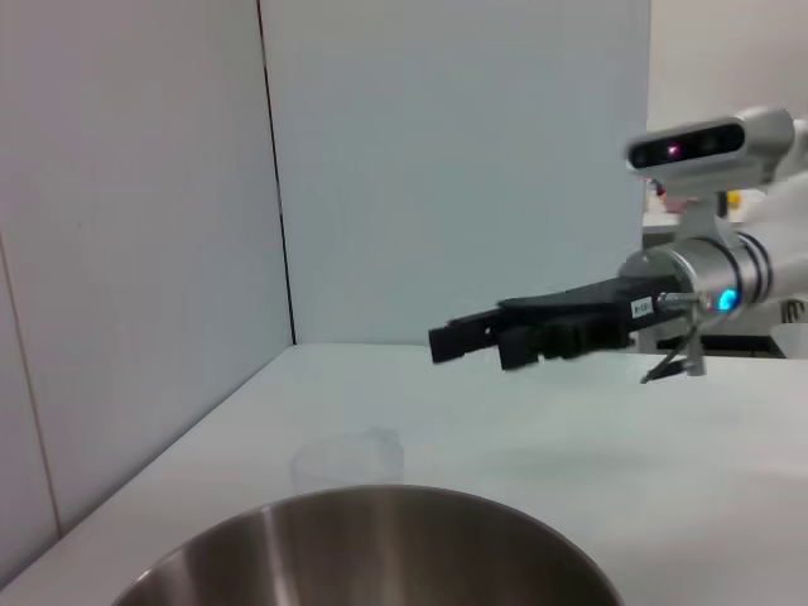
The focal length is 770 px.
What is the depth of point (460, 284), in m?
0.856
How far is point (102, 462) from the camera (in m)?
0.600
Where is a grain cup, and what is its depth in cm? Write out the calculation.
Location: (347, 451)
Opposite edges: (290, 465), (403, 453)
Size in pixels = √((403 - 290)² + (465 - 453)²) = 114 px
Physical size ≈ 9.3 cm
Depth = focal length × physical size / size in pixels = 770 × 9.3 / 114 = 62.8 cm
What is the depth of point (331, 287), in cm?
89.2
